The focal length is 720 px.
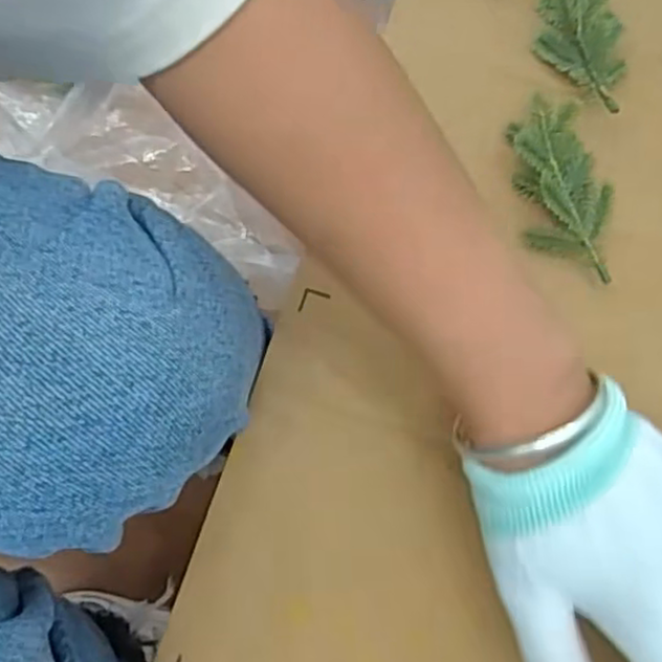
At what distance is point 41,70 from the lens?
0.875 ft

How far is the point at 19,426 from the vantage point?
0.190m

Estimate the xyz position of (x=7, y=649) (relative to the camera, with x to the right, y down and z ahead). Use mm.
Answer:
(-94, 92, 210)

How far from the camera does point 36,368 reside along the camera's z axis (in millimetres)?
190

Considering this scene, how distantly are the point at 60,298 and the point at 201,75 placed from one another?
0.089m

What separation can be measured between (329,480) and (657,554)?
0.141 meters

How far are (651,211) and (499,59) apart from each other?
112mm

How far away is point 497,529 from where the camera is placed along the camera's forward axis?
0.276 m

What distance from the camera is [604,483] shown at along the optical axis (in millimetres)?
261

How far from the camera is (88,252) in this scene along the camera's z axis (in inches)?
8.42

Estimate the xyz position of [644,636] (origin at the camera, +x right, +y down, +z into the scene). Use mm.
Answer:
(111, 108, 255)

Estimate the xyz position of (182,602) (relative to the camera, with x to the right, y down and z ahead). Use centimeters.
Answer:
(-6.4, 11.7, 31.3)

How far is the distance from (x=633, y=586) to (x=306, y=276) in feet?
0.617

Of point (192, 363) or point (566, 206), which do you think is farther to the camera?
point (566, 206)

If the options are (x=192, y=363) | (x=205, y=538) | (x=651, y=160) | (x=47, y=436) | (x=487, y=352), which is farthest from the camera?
(x=651, y=160)

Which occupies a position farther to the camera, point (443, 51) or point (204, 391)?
point (443, 51)

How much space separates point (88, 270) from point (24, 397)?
41mm

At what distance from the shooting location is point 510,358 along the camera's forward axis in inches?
10.63

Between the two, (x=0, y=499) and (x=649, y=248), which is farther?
(x=649, y=248)

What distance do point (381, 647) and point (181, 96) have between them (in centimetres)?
24.4

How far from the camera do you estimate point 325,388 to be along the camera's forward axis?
33.6 cm

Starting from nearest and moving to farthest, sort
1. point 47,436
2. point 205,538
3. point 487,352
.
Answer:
point 47,436 → point 487,352 → point 205,538

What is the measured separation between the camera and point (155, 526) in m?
0.698
